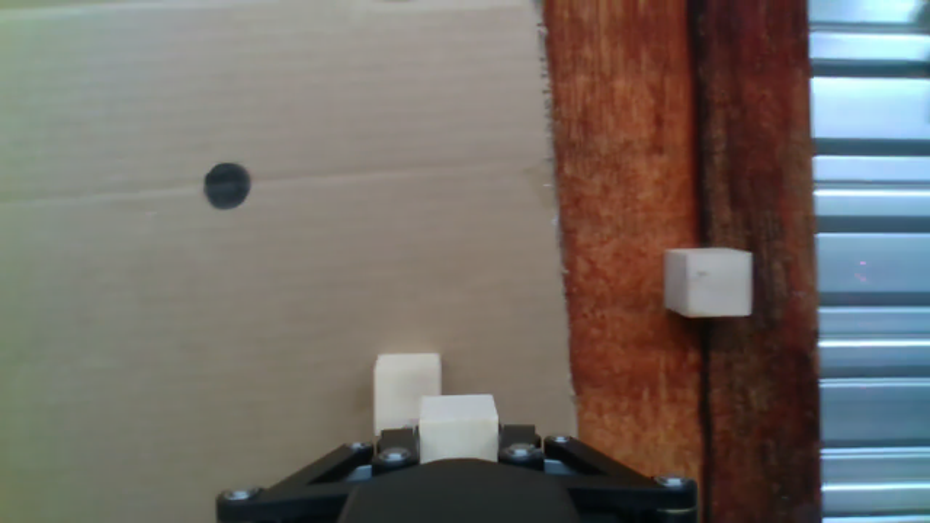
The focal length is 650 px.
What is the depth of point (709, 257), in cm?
30.6
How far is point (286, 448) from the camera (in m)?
0.323
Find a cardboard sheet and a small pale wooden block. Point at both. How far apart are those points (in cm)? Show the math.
Cardboard sheet: at (201, 320), depth ≈ 31.5 cm
Small pale wooden block: at (409, 372), depth ≈ 29.3 cm
Gap in the image plane ≈ 10.4 cm
Depth gap = 31.5 - 29.3 = 2.2 cm
Distance = √(gap in the image plane² + depth gap²) = √(10.4² + 2.2²) = 10.6 cm
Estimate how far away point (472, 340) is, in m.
0.325
